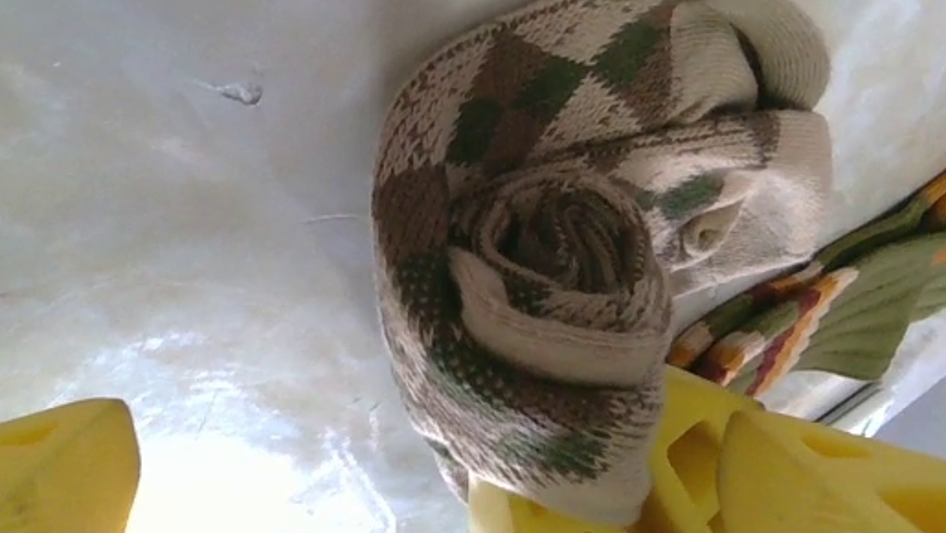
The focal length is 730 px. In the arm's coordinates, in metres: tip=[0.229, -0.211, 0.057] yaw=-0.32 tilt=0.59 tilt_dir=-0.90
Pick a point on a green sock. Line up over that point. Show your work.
Green sock: at (877, 293)
Going straight down, the gripper lands at: (299, 219)
Offset right in the picture ≈ 0.214 m
Offset up in the picture ≈ -0.134 m
Picture right, in the arm's axes = (cos(yaw), sin(yaw)) = (cos(-0.32), sin(-0.32)) = (0.949, -0.315)
Picture up, in the arm's axes = (-sin(yaw), cos(yaw)) = (0.315, 0.949)
Move = offset right × picture right + offset up × picture up = 0.214 × (0.949, -0.315) + (-0.134) × (0.315, 0.949) = (0.161, -0.195) m
New position = tip + move = (0.229, -0.211) + (0.161, -0.195) = (0.390, -0.406) m
Length of the move = √(0.161² + (-0.195)²) = 0.253 m
Lined up already (within 0.02 m)? 0.253 ≥ 0.02, so no
